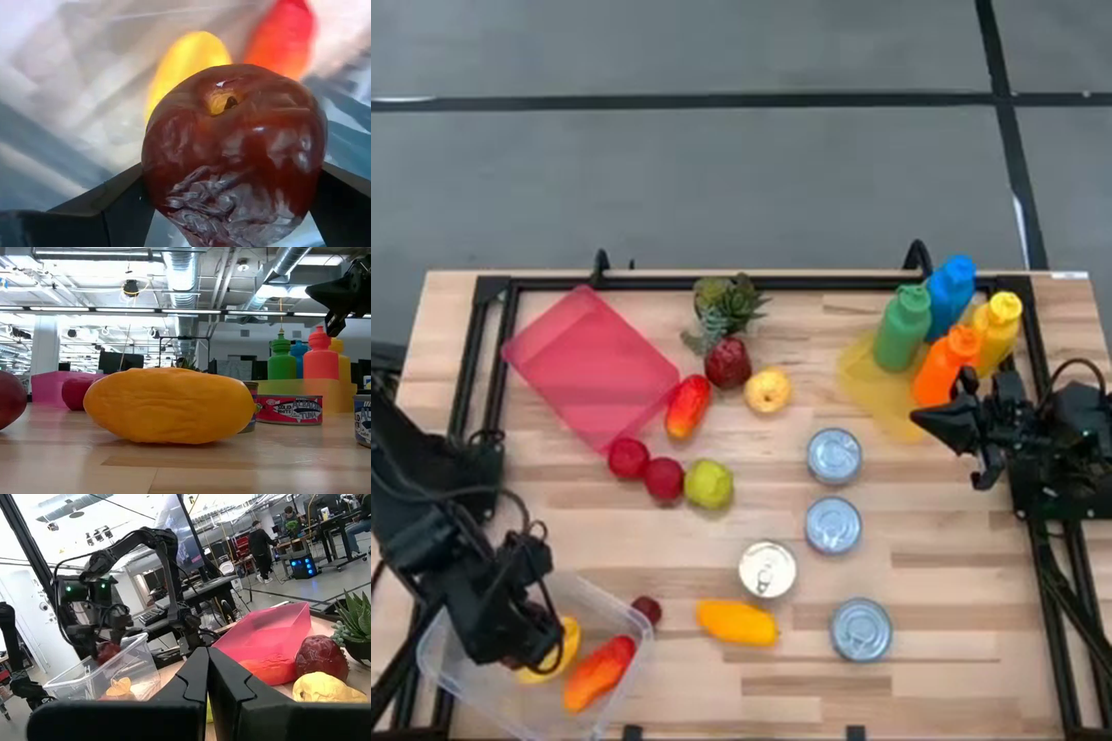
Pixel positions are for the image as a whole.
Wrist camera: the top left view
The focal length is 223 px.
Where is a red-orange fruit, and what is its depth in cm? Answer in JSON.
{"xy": [283, 34], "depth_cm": 18.9}
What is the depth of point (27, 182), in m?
0.23
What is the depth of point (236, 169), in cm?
7.0
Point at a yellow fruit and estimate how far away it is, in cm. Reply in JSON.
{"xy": [187, 62], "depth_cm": 18.6}
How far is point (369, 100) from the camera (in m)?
0.33
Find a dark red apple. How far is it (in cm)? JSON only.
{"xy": [231, 151], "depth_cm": 6.8}
